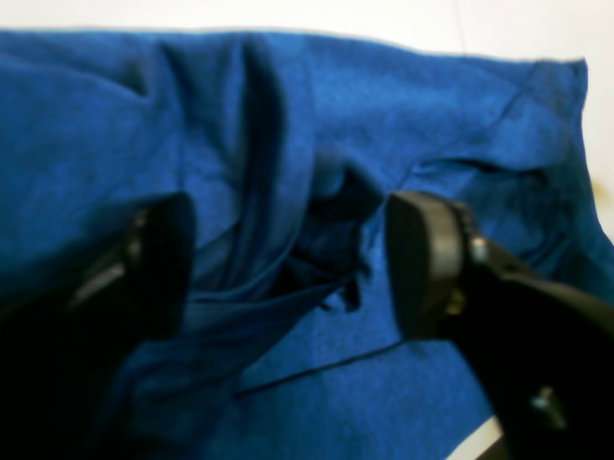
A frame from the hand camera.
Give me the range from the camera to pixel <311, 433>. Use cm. Approximately 15.2 cm.
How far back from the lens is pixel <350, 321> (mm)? Approximately 172 mm.
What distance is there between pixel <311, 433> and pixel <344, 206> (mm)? Approximately 101 mm.
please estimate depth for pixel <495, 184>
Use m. Approximately 0.229 m.
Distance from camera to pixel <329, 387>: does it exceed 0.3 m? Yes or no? No.
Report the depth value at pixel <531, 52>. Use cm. Approximately 27.0 cm.
